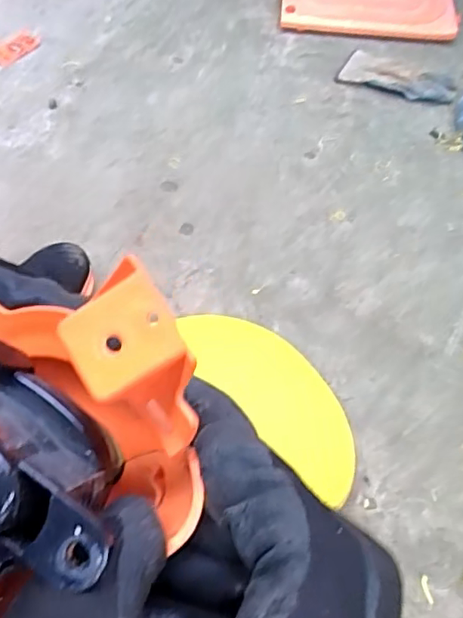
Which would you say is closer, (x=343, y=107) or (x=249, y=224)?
(x=249, y=224)

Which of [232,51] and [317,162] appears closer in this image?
[317,162]

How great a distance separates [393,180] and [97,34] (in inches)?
25.28

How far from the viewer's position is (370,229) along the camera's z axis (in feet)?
2.805

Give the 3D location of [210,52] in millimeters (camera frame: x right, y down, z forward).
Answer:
(-40, -486, 1073)

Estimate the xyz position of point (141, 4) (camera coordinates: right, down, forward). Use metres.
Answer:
(-0.179, -0.606, 1.121)

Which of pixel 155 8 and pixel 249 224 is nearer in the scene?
pixel 249 224

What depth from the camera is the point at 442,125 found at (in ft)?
3.177

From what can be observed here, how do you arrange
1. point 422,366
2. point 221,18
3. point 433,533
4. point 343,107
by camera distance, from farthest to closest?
1. point 221,18
2. point 343,107
3. point 422,366
4. point 433,533

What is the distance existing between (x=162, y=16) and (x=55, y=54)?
225 mm

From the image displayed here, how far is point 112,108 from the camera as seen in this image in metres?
1.003

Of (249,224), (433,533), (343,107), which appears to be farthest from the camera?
(343,107)

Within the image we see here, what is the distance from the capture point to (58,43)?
3.525 ft

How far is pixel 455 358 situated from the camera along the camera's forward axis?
75.5 cm

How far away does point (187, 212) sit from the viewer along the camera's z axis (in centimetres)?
87.0

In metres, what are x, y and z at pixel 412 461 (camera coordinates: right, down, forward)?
(0.215, 0.182, 0.683)

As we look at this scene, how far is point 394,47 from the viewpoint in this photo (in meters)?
1.075

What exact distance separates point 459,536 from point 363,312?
299 mm

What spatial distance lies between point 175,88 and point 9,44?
0.330m

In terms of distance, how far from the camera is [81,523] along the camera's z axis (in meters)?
0.117

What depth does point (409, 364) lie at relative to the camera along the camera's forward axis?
0.753 m

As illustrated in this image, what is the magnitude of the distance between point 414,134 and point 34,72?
0.680 m

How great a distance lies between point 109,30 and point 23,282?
3.534ft
